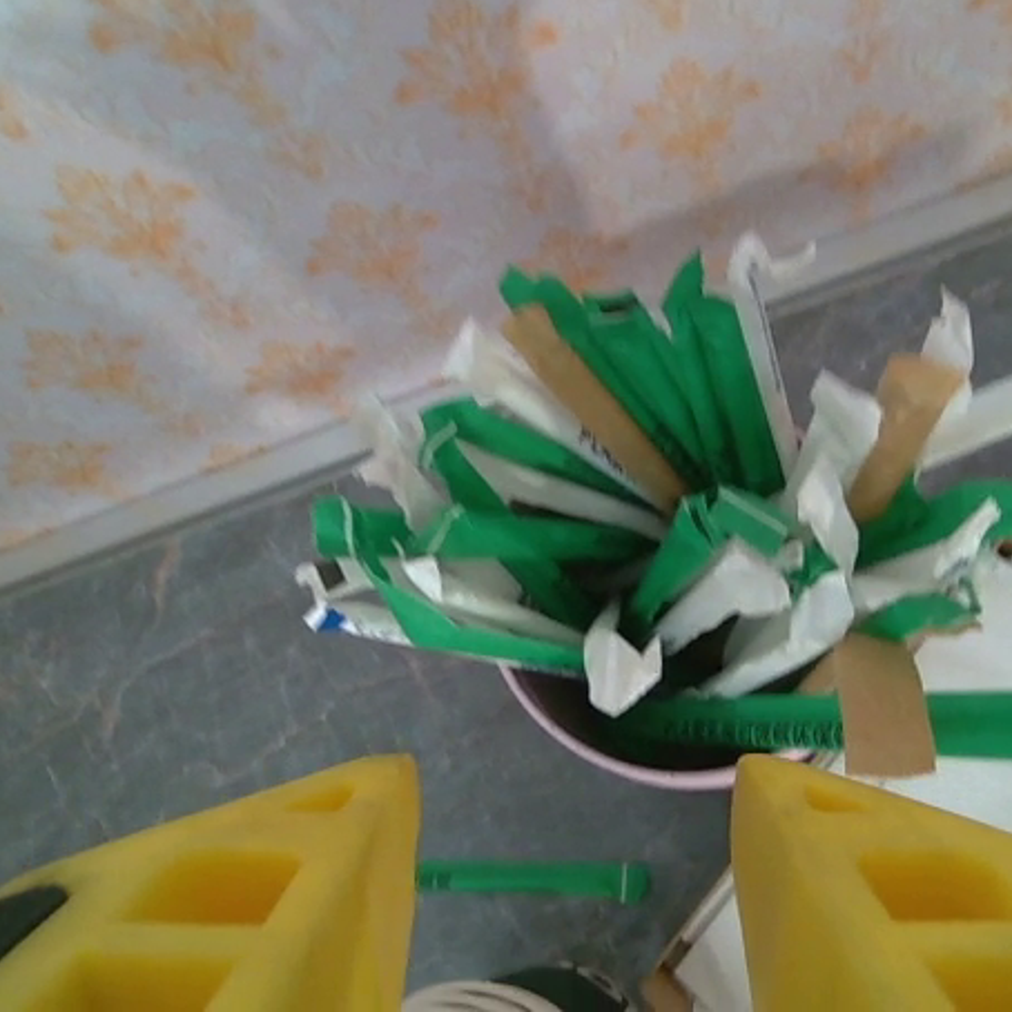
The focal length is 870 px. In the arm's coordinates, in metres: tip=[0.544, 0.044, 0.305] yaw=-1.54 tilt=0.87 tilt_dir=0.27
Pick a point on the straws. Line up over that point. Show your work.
Straws: at (701, 500)
Where the gripper would land: (770, 810)
Gap right in the image ≈ 0.006 m, ignoring height (the point only appears left of the landing spot because of the viewpoint)
Gap up in the image ≈ 0.059 m
Image right, in the arm's axes = (cos(yaw), sin(yaw)) = (cos(-1.54), sin(-1.54)) = (0.031, -1.000)
Image up, in the arm's axes = (-sin(yaw), cos(yaw)) = (1.000, 0.031)
Move = gap right × image right + gap up × image up = 0.006 × (0.031, -1.000) + 0.059 × (1.000, 0.031) = (0.059, -0.004) m
Target = tip + move = (0.544, 0.044) + (0.059, -0.004) = (0.603, 0.040) m
Distance to move = √(0.059² + (-0.004)²) = 0.059 m
Lined up before the move (within 0.02 m)? 0.059 ≥ 0.02, so no
